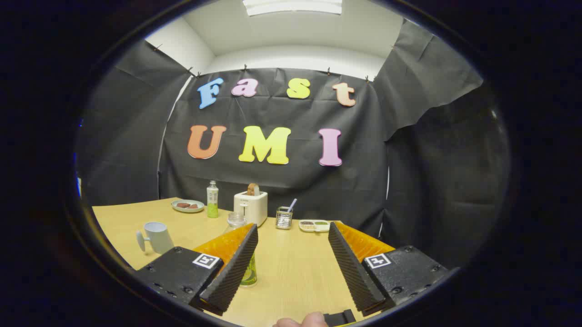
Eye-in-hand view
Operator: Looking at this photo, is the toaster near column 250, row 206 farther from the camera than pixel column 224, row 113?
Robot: No
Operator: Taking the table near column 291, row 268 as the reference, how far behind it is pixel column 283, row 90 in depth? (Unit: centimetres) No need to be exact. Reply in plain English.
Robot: by 73 centimeters
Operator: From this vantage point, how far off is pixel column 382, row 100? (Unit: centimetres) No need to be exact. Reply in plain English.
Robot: Maybe 89 centimeters.
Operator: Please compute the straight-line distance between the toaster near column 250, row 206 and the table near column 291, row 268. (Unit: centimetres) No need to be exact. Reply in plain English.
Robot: 39 centimeters
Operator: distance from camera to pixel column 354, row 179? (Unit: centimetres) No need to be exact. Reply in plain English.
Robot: It's roughly 90 centimeters from the lens.
